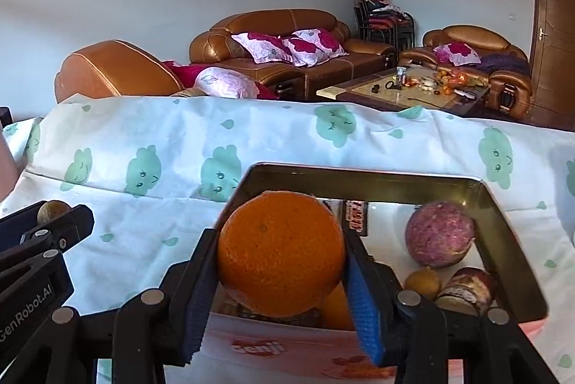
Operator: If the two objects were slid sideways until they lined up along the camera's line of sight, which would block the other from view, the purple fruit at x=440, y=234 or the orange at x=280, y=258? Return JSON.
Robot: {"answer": "the orange"}
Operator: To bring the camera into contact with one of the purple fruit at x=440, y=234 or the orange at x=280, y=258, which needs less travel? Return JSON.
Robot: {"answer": "the orange"}
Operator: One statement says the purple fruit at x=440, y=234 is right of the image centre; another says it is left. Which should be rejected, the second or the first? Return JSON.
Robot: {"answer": "the second"}
